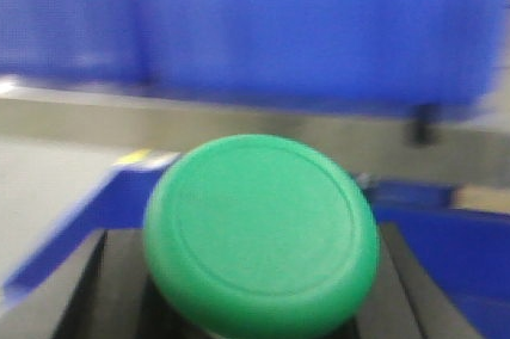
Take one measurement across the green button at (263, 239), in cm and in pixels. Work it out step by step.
True size ≈ 3.6 cm
Endpoints: (145, 239), (376, 239)
Size in the image = 376 - 145 = 231 px
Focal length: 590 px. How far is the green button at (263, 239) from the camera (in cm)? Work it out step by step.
Depth = focal length × true size / size in the image = 590 × 3.6 / 231 = 9.2 cm
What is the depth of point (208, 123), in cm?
56.4
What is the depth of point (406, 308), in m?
0.091
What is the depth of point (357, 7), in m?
0.511
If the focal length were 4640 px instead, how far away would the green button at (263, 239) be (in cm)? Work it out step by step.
Depth = focal length × true size / size in the image = 4640 × 3.6 / 231 = 72.3 cm
